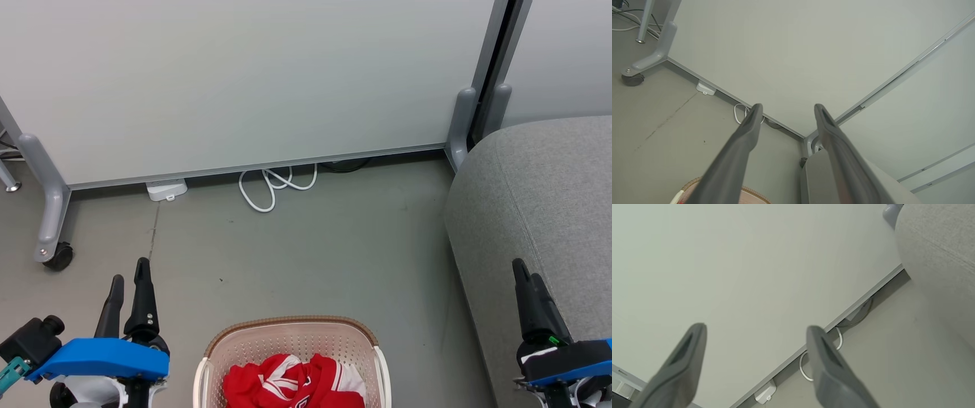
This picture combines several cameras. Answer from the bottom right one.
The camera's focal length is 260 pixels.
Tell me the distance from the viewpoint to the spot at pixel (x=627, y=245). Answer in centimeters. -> 64.9 cm.
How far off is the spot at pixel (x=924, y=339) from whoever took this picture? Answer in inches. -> 26.8 in.
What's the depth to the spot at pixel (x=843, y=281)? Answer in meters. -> 0.797 m.
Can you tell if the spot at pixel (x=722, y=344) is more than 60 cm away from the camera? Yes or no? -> Yes.
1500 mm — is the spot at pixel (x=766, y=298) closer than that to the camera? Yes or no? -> Yes.
